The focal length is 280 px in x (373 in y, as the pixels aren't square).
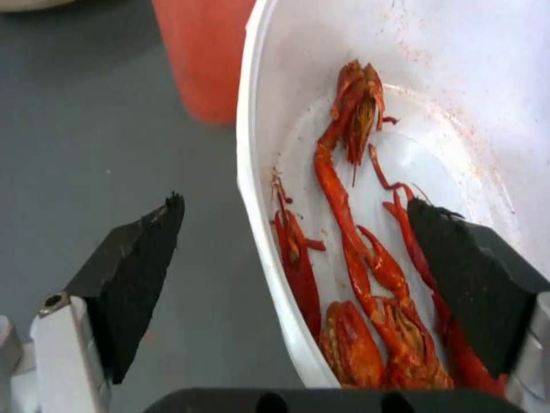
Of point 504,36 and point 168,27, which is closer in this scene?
point 168,27

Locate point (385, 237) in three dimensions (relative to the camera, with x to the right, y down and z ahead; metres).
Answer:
(0.074, 0.016, 0.190)

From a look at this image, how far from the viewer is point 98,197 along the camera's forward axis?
0.178 meters

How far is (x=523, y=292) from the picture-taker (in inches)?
2.83

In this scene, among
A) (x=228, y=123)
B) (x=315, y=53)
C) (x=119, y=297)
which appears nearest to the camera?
(x=119, y=297)

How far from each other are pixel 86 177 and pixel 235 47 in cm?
11.7

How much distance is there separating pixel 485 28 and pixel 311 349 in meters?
0.213

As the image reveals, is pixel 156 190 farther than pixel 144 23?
No

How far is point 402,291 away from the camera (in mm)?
170

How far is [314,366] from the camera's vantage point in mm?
78

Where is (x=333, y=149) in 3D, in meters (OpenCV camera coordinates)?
(0.040, -0.031, 0.198)

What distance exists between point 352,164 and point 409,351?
96mm

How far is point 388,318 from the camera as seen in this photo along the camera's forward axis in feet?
0.526

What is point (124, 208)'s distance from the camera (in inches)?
6.99

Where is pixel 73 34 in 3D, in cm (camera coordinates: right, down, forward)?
(-15.8, -10.0, 21.3)

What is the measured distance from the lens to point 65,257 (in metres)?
0.164

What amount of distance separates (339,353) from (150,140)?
0.527 ft

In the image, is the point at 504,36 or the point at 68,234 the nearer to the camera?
the point at 68,234

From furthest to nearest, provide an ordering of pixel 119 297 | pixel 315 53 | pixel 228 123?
pixel 228 123
pixel 315 53
pixel 119 297

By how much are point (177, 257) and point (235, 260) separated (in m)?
0.036

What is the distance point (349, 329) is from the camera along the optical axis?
0.151m

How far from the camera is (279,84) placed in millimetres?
162

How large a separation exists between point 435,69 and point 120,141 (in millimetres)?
237
